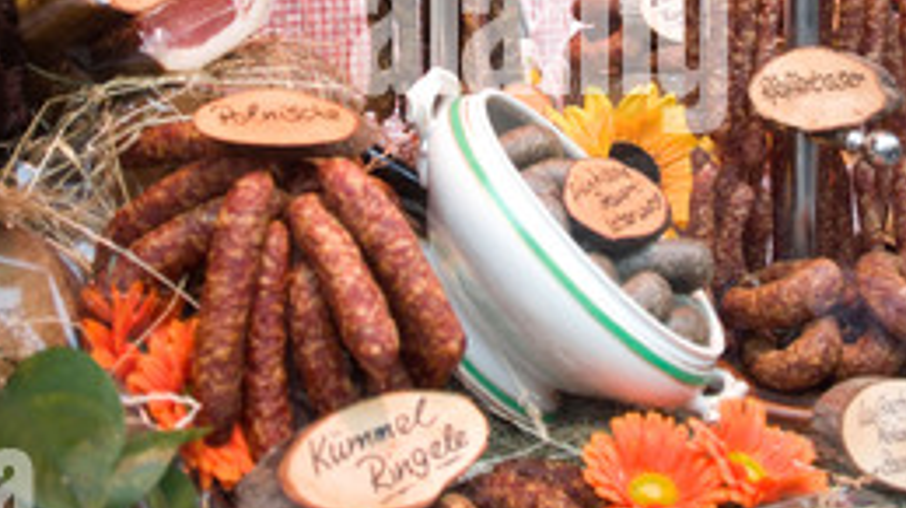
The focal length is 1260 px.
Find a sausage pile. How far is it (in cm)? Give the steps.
Pixel: (281, 278)
Edges: (120, 159), (442, 383)
Span in the image = sqrt((442 - 120)^2 + (383 - 159)^2) = 392 px
True span ≈ 31.4 cm
Distance = focal length * true span / span in the image = 1260 * 31.4 / 392 = 100.9 cm
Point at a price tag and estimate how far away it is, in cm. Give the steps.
Pixel: (383, 453)
Edges: (281, 481), (487, 425)
Span in the image = sqrt((487 - 281)^2 + (481 - 425)^2) = 213 px
True span ≈ 15.7 cm
Distance = focal length * true span / span in the image = 1260 * 15.7 / 213 = 92.9 cm
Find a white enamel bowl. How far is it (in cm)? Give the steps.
Pixel: (540, 278)
Edges: (411, 92), (701, 415)
Span in the image = sqrt((701 - 411)^2 + (415 - 92)^2) = 434 px
True span ≈ 36.3 cm
Distance = focal length * true span / span in the image = 1260 * 36.3 / 434 = 105.4 cm
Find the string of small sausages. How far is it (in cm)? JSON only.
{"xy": [743, 127], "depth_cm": 134.5}
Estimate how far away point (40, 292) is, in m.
1.062
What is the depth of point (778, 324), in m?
1.241
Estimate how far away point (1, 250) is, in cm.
107.5
